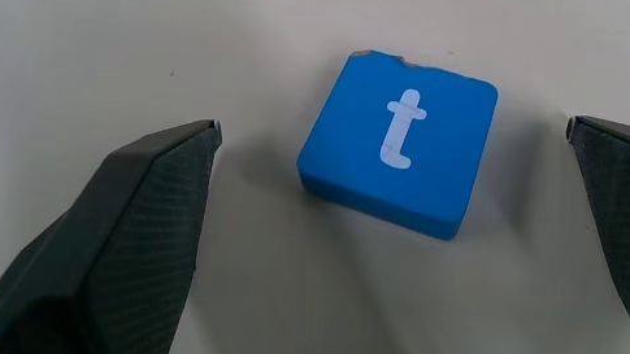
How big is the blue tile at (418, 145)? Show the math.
Actual span ≈ 3.0 cm
Opposite edges: (321, 113), (477, 165)
Span in pixels = √((477 - 321)² + (165 - 113)²) = 164 px
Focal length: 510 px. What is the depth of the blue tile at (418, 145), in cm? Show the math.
Distance from the camera = focal length × actual span / span in pixels = 510 × 3.0 / 164 = 9.3 cm
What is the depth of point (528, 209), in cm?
9.9
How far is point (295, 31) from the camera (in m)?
0.122
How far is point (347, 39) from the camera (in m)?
0.121
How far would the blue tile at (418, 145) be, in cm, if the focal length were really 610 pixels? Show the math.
Distance from the camera = focal length × actual span / span in pixels = 610 × 3.0 / 164 = 11.2 cm
